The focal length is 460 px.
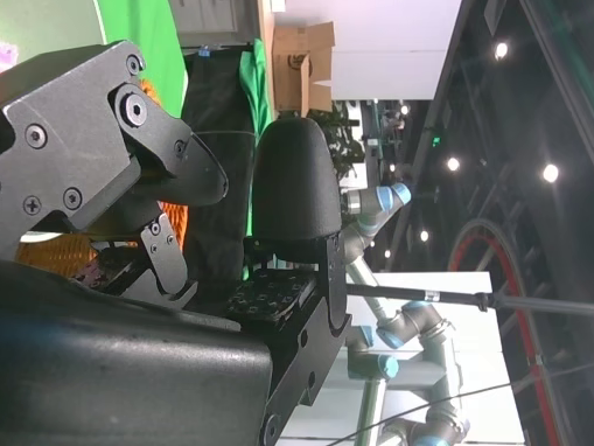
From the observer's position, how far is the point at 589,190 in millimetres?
3004

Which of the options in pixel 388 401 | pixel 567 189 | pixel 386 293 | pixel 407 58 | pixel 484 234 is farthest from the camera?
pixel 484 234

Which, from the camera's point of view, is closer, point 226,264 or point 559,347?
point 226,264

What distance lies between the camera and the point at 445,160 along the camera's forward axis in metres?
4.873

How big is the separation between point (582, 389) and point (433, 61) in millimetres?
2346

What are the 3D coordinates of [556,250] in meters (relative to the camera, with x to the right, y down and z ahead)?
(1.888, 0.202, 3.368)

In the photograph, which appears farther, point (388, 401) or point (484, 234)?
point (484, 234)

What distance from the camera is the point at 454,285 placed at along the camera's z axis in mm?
1953

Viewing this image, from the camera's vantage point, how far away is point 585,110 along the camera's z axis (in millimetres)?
2916

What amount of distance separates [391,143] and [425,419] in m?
3.843

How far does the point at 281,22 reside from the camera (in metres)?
2.323

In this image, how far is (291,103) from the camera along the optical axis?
2313 mm

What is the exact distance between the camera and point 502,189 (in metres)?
4.040

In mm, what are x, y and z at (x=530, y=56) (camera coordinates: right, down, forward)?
(1754, -1251, 3512)

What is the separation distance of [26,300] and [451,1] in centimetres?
252.5

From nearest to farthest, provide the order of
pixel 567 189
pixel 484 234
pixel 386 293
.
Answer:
pixel 386 293 → pixel 567 189 → pixel 484 234

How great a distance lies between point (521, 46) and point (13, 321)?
420.6 centimetres

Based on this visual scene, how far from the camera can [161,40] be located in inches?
27.17

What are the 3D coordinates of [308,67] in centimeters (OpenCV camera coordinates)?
(5.3, -73.9, 218.6)

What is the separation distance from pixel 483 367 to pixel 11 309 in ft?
6.393

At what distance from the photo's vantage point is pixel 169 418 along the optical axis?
0.080 m

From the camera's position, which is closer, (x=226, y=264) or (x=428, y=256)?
(x=226, y=264)

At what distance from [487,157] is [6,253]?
14.825 feet
